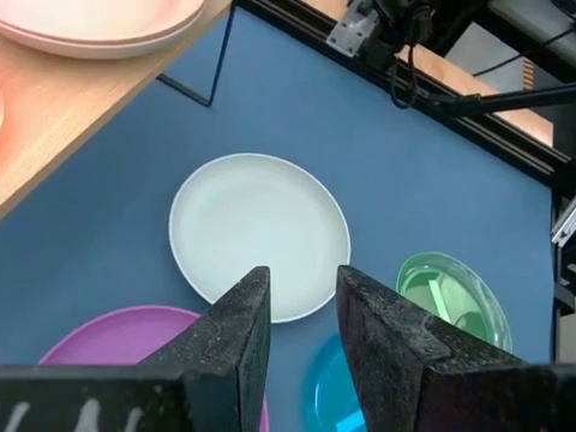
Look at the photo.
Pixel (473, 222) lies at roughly 544 millimeters from the camera.
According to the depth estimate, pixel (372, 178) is 522 millimeters from the camera.
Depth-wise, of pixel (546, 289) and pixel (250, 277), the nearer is pixel (250, 277).
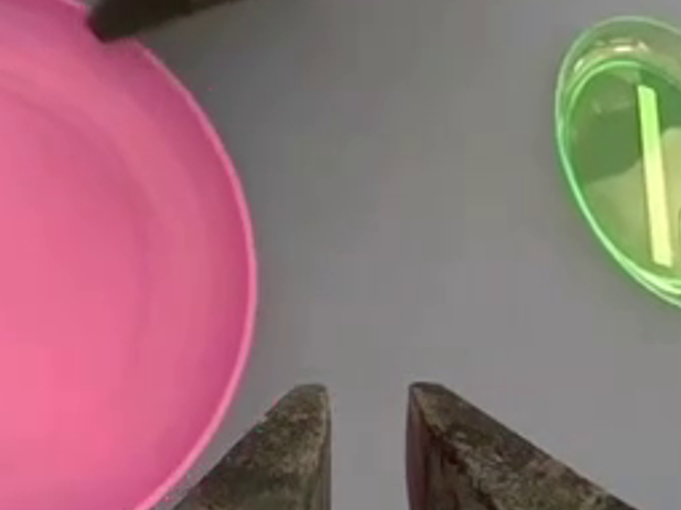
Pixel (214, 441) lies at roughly 287 millimeters from the camera.
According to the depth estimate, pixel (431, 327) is 341 millimeters from the camera.
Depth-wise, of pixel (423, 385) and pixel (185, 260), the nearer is pixel (423, 385).
